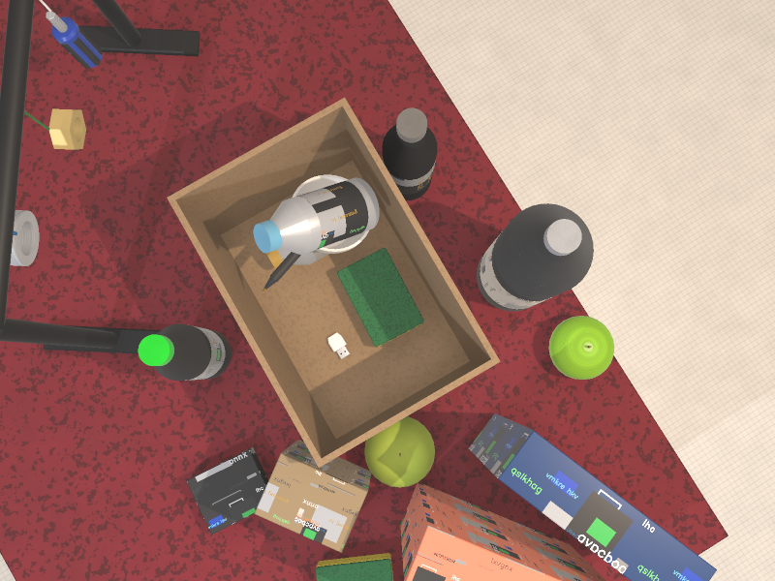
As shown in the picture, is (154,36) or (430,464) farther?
(154,36)

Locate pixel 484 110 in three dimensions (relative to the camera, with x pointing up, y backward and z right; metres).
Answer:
(0.384, -1.798, 0.208)

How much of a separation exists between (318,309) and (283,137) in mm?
266

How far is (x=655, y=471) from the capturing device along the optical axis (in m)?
1.01

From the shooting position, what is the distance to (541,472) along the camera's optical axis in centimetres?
73.6

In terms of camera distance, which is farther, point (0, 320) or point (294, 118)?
point (294, 118)

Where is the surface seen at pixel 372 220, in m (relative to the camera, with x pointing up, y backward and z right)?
(0.073, -0.875, -0.016)

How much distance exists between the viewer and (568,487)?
2.411 ft

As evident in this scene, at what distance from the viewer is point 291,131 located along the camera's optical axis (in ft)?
2.71

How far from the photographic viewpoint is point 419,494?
3.012 feet

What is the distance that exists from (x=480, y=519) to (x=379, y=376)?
21.4 centimetres

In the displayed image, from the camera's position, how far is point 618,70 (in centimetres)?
180.5

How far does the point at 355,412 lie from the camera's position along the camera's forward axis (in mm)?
1016

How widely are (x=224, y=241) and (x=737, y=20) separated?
1338 millimetres

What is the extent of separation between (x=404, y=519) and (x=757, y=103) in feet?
4.28

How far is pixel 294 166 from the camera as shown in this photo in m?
0.93

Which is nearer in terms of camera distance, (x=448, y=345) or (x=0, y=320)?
(x=0, y=320)

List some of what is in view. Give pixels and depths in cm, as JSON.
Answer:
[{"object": "nut", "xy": [67, 129], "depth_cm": 81.2}]
